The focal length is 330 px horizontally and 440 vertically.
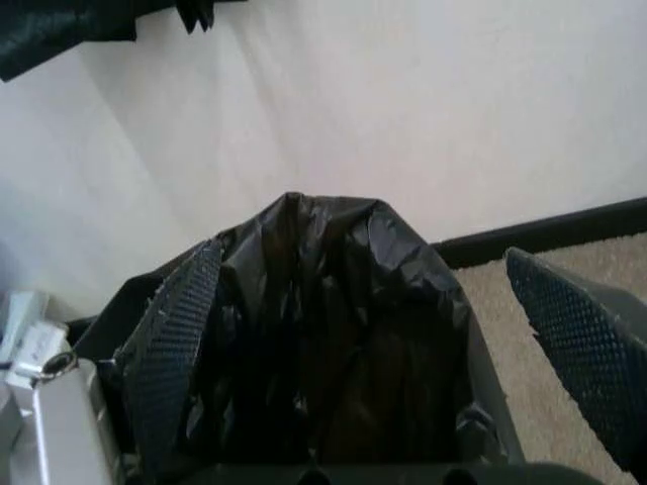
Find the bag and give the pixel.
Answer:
(334, 333)

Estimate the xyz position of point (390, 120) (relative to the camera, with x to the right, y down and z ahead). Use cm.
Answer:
(9.4, -12.2, 43.1)

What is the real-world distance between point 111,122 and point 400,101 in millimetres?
384

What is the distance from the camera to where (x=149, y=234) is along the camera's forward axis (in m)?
0.548

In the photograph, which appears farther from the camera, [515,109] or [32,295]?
[32,295]

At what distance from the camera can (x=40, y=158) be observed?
1.541 ft

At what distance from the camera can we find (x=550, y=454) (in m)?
0.395

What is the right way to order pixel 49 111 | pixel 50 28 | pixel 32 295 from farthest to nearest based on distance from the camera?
pixel 32 295 > pixel 49 111 > pixel 50 28

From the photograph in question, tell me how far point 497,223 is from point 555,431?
233 mm

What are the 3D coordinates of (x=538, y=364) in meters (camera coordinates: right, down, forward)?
(0.306, 0.126, 0.452)

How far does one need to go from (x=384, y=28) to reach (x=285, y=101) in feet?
0.444

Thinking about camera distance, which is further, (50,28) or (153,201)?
(153,201)

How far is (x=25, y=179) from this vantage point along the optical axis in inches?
19.33

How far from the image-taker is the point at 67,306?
663 mm

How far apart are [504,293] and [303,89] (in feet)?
1.289

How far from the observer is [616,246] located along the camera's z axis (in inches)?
19.94

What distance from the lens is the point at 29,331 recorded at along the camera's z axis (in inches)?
23.36

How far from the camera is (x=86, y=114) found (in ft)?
1.417
